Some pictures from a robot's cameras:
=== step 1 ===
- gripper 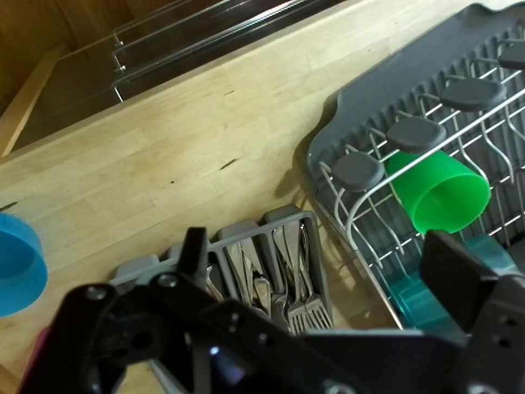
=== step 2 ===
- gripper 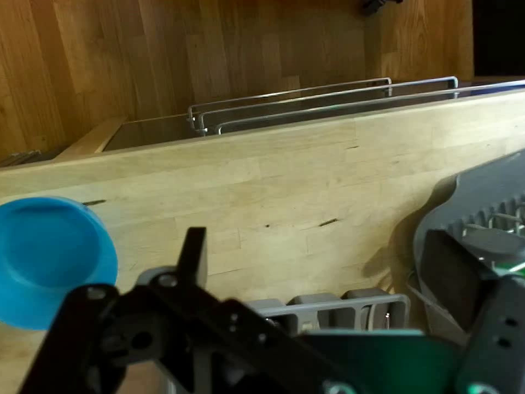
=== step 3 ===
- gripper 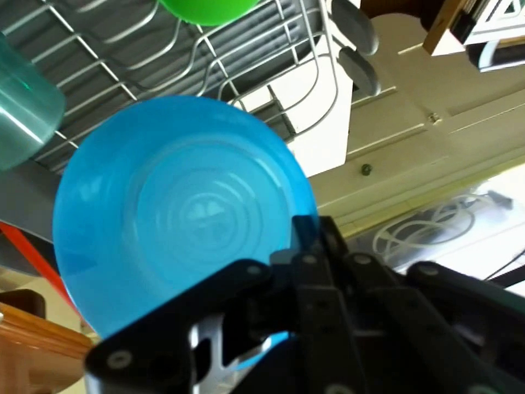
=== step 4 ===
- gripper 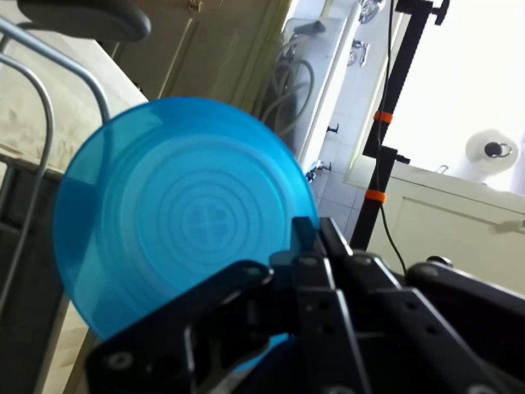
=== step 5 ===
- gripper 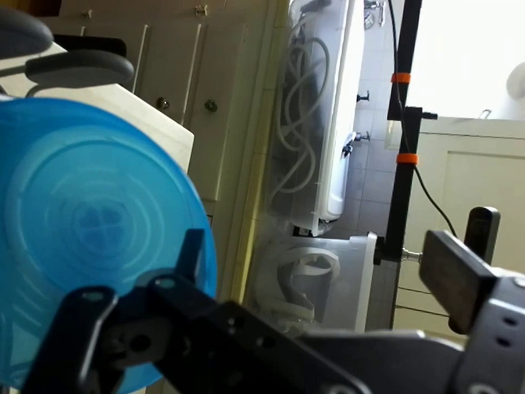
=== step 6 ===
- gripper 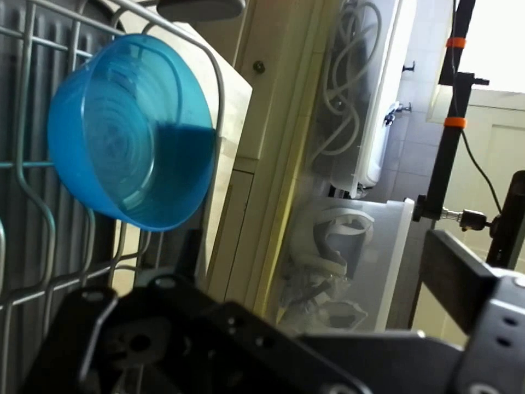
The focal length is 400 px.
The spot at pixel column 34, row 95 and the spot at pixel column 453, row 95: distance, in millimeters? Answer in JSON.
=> {"result_mm": 618}
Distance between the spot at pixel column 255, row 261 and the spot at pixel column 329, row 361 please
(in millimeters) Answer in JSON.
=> {"result_mm": 901}
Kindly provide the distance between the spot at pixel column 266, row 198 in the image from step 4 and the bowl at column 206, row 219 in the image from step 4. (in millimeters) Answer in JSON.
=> {"result_mm": 30}
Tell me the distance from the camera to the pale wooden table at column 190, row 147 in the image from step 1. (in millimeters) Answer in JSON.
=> {"result_mm": 428}
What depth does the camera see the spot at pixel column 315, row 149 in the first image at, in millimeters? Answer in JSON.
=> {"result_mm": 446}
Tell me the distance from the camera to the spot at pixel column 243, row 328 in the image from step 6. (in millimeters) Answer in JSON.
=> {"result_mm": 88}
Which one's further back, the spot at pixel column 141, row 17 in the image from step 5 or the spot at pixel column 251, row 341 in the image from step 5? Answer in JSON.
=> {"result": "spot at pixel column 141, row 17 in the image from step 5"}
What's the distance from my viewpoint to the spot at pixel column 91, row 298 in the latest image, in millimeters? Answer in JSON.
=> {"result_mm": 102}
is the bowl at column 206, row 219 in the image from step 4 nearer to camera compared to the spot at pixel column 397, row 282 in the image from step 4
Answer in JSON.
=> {"result": false}
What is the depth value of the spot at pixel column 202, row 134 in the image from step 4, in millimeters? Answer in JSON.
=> {"result_mm": 181}
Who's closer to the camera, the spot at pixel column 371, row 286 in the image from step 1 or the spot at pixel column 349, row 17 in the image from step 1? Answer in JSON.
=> {"result": "spot at pixel column 349, row 17 in the image from step 1"}
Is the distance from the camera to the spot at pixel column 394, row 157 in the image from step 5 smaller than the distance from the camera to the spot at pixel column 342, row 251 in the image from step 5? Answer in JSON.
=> {"result": false}
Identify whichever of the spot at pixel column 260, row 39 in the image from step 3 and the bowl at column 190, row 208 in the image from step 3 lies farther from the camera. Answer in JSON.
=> {"result": "spot at pixel column 260, row 39 in the image from step 3"}
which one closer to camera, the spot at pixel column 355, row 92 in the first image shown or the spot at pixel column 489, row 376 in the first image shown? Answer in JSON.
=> {"result": "spot at pixel column 489, row 376 in the first image shown"}
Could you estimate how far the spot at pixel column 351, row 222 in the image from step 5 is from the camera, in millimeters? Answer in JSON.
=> {"result_mm": 1379}
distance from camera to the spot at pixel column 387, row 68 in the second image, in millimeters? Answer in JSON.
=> {"result_mm": 1364}
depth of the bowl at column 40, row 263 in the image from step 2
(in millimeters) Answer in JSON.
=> {"result_mm": 362}
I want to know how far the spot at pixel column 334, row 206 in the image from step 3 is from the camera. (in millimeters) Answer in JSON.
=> {"result_mm": 1098}
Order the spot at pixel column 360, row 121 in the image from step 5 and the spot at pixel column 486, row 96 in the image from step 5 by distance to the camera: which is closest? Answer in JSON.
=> {"result": "spot at pixel column 486, row 96 in the image from step 5"}
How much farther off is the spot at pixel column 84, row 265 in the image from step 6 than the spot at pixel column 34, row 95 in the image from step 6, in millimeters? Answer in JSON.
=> {"result_mm": 64}
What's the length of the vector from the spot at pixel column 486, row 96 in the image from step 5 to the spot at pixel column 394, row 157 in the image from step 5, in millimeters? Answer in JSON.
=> {"result_mm": 330}
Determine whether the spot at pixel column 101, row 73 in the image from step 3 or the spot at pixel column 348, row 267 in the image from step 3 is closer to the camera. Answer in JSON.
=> {"result": "spot at pixel column 348, row 267 in the image from step 3"}
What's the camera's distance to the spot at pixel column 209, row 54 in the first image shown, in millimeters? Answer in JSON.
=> {"result_mm": 442}
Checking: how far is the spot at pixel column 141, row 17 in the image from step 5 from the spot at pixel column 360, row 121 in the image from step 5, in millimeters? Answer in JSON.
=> {"result_mm": 767}
